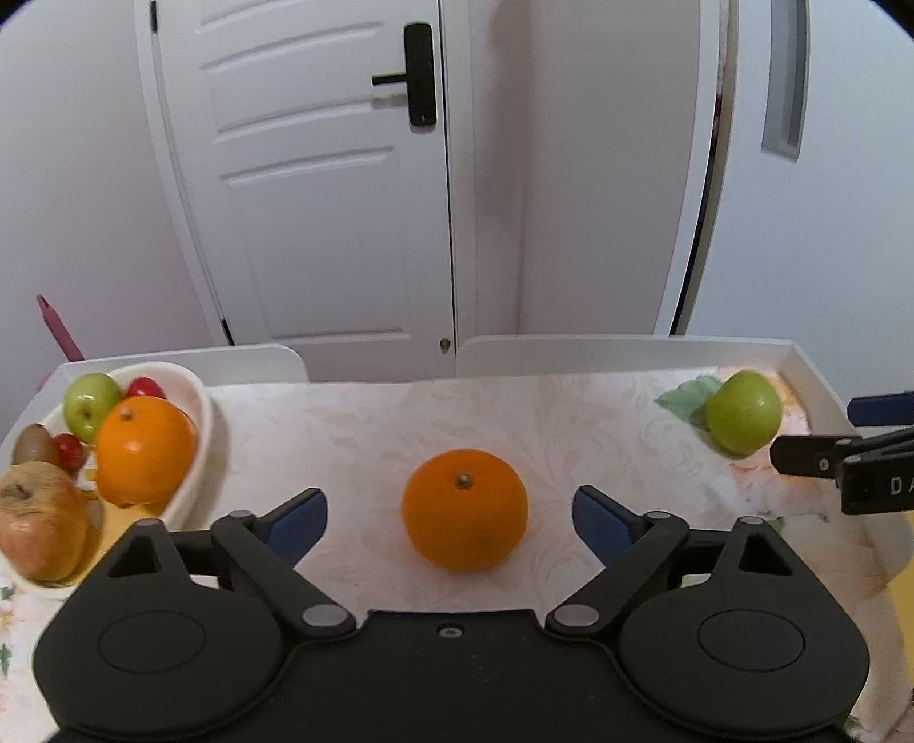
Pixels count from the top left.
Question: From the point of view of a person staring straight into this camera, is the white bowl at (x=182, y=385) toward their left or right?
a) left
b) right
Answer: b

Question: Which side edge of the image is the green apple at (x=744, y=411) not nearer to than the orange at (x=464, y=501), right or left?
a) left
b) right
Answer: a

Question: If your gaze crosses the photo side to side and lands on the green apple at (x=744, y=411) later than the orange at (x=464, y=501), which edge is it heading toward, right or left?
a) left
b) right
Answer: b

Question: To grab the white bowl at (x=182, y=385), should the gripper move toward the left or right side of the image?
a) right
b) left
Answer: b

